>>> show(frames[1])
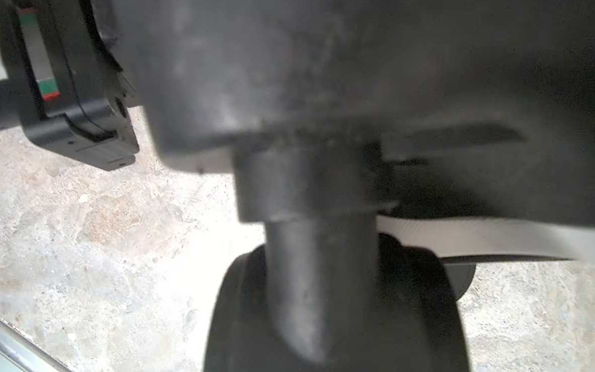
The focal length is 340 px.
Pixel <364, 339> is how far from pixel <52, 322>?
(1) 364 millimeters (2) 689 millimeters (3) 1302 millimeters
(1)
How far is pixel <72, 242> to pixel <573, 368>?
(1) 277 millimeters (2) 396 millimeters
(2)
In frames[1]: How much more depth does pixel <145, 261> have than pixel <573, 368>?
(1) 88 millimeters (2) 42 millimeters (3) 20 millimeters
(1)
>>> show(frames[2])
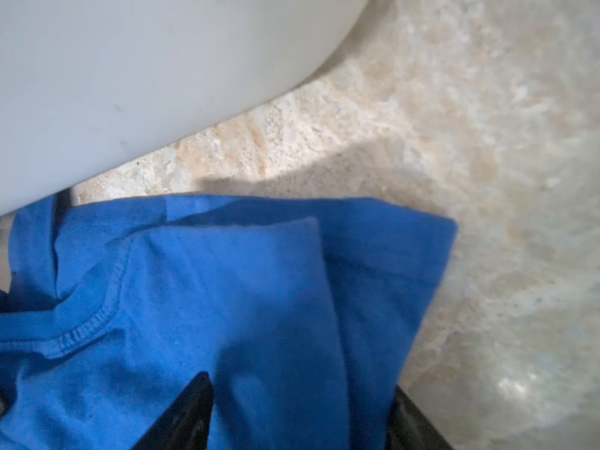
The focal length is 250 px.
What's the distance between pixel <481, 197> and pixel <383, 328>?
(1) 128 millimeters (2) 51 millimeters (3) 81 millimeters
(2)
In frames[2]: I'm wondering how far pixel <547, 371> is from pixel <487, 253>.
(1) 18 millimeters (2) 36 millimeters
(2)
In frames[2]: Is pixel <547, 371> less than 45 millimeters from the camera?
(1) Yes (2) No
(2)
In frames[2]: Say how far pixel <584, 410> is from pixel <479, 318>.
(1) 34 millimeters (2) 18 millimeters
(1)
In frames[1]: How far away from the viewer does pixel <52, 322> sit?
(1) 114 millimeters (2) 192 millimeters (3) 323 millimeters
(3)
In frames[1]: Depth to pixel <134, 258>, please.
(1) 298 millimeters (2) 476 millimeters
(1)
